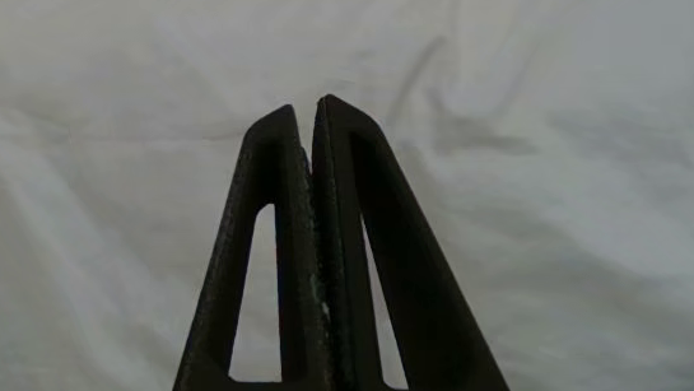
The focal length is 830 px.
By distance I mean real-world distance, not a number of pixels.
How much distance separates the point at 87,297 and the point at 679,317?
313 mm

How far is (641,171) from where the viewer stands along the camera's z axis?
1.507ft

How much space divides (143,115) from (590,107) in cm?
24.3

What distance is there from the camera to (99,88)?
45.6 centimetres

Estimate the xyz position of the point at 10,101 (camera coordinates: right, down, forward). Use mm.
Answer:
(-193, -54, 454)

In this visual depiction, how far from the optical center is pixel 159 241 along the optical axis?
0.450 m

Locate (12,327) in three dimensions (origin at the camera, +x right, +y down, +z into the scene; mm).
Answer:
(-192, 76, 457)

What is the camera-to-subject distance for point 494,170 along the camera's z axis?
0.454m

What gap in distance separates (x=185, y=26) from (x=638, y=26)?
25.4cm

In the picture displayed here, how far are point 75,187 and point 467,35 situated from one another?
0.772 ft

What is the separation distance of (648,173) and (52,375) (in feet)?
1.124

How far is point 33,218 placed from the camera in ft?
1.473

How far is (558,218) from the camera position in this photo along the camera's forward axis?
1.486 feet

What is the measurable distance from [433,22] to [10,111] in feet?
0.804

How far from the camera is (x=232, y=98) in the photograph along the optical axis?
17.74 inches

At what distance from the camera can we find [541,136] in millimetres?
458

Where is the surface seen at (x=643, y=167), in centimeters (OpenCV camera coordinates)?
(15.5, -1.6, 46.0)

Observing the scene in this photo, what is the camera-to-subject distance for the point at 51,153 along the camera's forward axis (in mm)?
452
